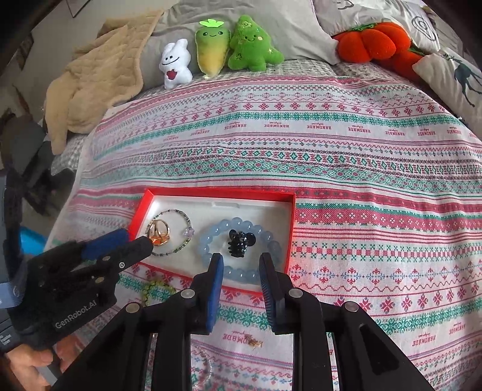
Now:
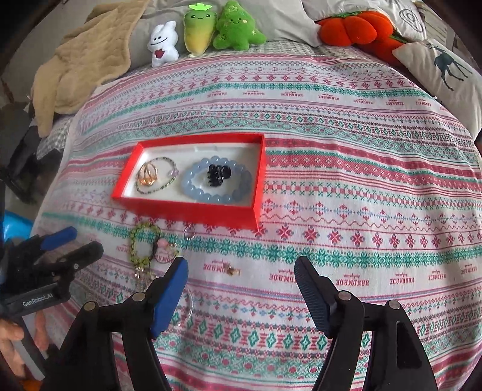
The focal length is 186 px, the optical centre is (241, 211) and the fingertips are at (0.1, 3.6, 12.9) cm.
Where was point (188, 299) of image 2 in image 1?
[206, 363]
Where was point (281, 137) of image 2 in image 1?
[312, 185]
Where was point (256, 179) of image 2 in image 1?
[287, 249]
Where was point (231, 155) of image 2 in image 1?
[255, 215]
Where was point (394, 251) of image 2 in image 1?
[421, 312]
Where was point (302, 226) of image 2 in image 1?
[331, 297]
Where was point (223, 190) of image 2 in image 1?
[246, 262]
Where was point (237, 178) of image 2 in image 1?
[263, 247]
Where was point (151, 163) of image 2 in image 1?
[162, 219]
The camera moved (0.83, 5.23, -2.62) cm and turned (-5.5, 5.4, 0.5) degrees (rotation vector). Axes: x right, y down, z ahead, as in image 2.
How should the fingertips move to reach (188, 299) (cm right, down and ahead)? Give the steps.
Match in image 1: (206, 363)
Lens distortion: too large to triangulate
Depth by eye ≈ 18.4 cm
Right of the camera ≈ -5.9 cm
Down from the camera ≈ 9.7 cm
From the fingertips = (right, down, depth) − fingertips = (-5.9, 9.7, 18.4) − (0.1, 3.6, 12.9) = (-6.0, 6.1, 5.5) cm
If I closed now, would that point be between the fingertips? no
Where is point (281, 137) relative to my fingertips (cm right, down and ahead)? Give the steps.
Match in image 1: (312, 185)
Lens distortion: too large to triangulate
Depth by eye ≈ 24.2 cm
Right of the camera ≈ 5.6 cm
Down from the camera ≈ -10.5 cm
From the fingertips = (right, down, depth) − fingertips = (5.6, -10.5, 24.2) − (0.1, 3.6, 12.9) = (5.5, -14.1, 11.3) cm
If I closed now, would that point be between the fingertips? no
